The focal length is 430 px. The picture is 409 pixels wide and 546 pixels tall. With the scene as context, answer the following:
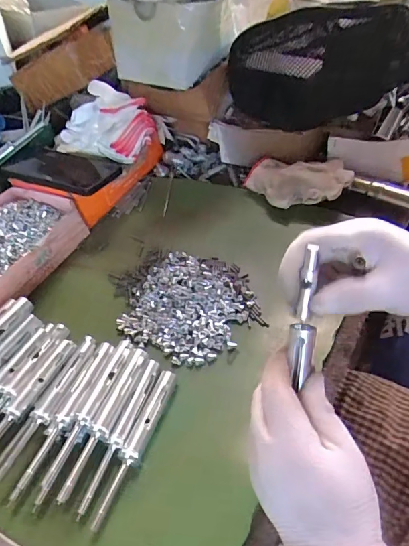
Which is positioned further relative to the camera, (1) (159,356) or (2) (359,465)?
(1) (159,356)

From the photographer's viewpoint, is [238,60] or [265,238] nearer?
[265,238]

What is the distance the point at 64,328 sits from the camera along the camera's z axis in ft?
1.481

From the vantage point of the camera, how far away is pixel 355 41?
21.37 inches

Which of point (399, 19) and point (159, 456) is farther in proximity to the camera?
point (399, 19)

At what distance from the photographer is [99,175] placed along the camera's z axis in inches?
25.42

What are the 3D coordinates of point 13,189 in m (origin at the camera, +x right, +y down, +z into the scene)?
(-0.269, -0.117, 0.616)

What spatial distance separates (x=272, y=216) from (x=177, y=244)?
126mm

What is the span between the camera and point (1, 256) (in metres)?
0.524

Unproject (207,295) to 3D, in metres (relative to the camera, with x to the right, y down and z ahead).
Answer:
(0.004, 0.025, 0.476)

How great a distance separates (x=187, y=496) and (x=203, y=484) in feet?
0.054

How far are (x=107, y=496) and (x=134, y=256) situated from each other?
28.6 cm

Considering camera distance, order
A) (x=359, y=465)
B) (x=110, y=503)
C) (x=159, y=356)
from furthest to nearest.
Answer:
(x=159, y=356) → (x=110, y=503) → (x=359, y=465)

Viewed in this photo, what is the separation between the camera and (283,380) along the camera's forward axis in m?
0.284

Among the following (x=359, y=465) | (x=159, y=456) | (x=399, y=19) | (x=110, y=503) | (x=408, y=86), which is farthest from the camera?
(x=408, y=86)

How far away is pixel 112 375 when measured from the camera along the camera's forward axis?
405mm

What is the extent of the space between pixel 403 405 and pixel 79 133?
1.941ft

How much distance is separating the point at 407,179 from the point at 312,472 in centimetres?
44.3

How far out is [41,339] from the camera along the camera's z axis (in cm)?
45.2

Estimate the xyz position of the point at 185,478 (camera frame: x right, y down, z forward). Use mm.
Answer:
(-16, 179, 369)

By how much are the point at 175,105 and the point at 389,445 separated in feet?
1.694

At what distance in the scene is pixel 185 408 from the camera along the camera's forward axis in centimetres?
40.3

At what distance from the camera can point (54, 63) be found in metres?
0.645
